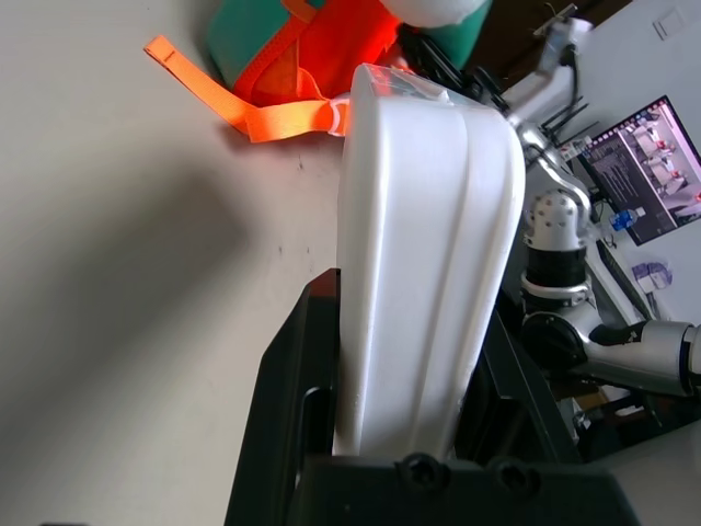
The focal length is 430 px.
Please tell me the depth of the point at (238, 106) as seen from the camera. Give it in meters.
Its depth is about 0.344 m.
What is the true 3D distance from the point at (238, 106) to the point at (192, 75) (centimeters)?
It's about 4.1 cm.
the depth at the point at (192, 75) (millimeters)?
Depth: 333 mm.
